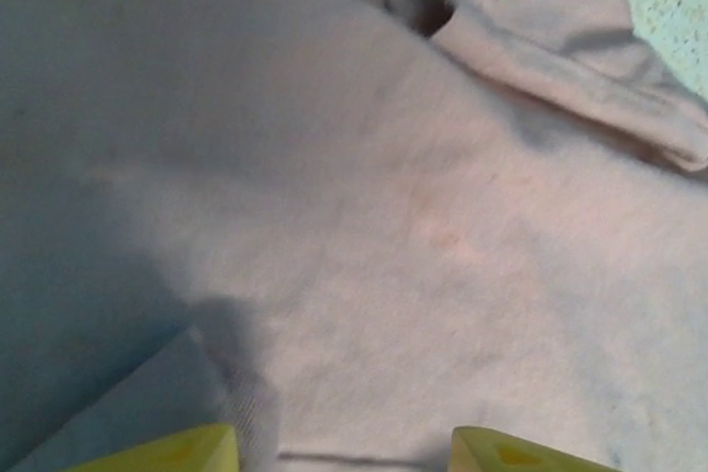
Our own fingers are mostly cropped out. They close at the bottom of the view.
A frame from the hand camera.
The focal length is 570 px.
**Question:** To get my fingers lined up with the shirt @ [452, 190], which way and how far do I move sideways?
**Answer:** right 1.1in

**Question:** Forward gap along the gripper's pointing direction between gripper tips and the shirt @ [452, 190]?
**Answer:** 3.0in

